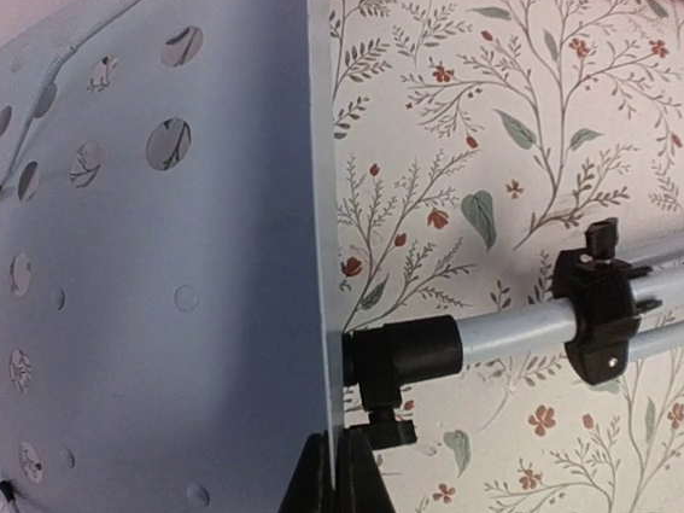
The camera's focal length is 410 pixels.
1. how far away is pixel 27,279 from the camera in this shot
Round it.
approximately 5 in
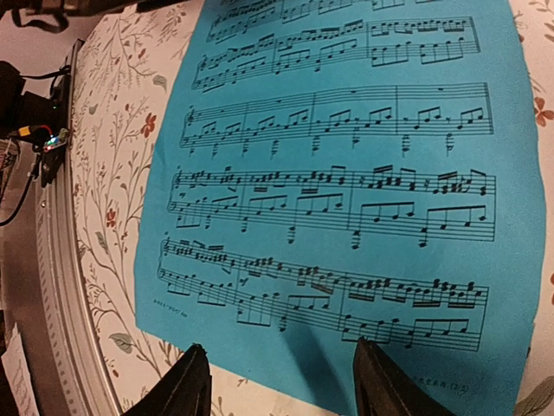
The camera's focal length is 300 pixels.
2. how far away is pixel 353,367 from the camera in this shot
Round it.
approximately 4 in
